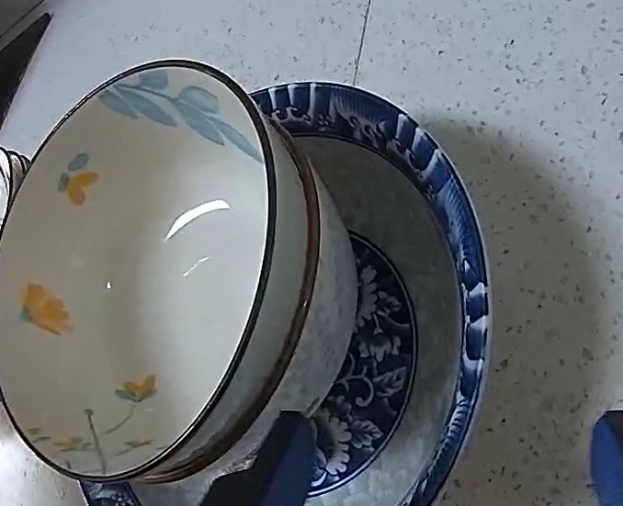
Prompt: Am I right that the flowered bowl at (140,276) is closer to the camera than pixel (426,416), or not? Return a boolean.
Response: false

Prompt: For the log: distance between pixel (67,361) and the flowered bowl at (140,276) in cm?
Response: roughly 3.9 centimeters

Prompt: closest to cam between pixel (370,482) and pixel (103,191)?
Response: pixel (370,482)

